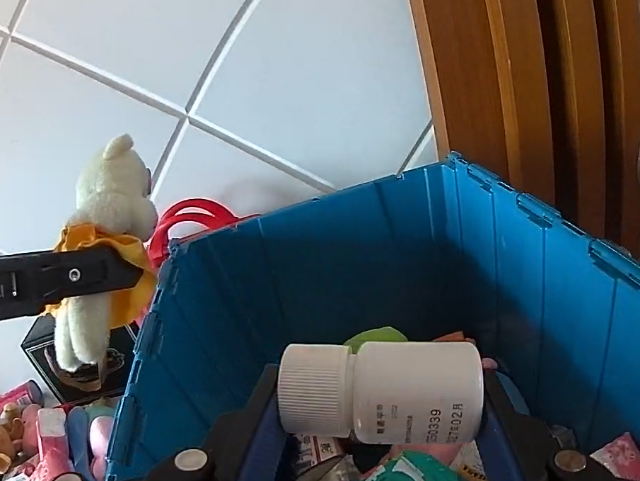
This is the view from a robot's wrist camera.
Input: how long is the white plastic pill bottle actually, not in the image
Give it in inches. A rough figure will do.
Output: 2
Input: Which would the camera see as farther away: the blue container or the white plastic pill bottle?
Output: blue container
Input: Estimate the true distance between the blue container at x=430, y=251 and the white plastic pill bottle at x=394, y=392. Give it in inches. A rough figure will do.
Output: 21
